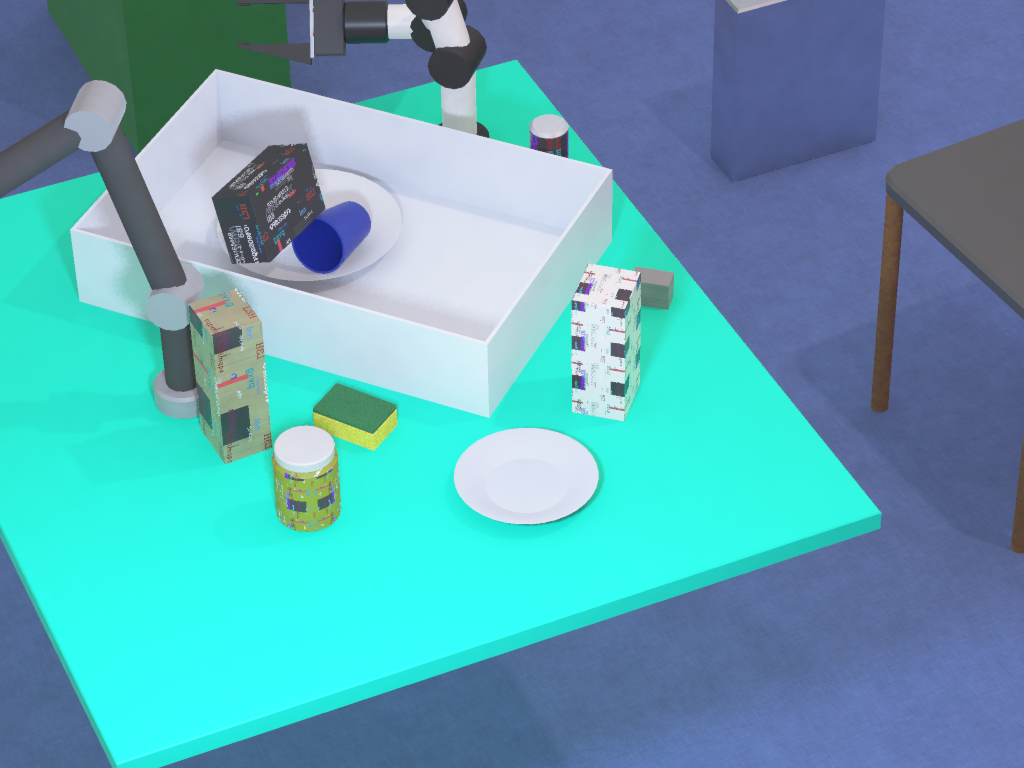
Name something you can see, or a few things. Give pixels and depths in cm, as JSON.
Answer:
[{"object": "box", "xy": [268, 203], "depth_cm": 414.7}, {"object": "cup", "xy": [332, 237], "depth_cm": 434.8}]

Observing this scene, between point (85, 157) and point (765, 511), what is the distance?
2.135m

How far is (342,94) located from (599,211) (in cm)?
164.5

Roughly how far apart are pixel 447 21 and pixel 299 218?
36.5 cm

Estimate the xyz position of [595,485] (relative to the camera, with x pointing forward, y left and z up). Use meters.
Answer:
(3.955, -0.103, -0.125)

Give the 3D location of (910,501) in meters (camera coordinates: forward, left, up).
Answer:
(4.983, -0.617, -0.182)

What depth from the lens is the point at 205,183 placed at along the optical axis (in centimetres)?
447.3

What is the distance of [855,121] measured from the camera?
18.546 feet

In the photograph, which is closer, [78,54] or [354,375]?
[354,375]

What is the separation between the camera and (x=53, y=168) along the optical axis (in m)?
5.683

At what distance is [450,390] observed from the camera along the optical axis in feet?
13.406

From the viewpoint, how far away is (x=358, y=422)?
13.224 ft

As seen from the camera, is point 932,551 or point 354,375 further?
point 932,551

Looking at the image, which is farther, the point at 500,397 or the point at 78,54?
the point at 78,54

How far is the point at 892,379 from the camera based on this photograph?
520.7cm

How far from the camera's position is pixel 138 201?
3.900 m

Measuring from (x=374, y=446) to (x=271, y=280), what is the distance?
1.233ft

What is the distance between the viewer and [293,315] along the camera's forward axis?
412.4cm
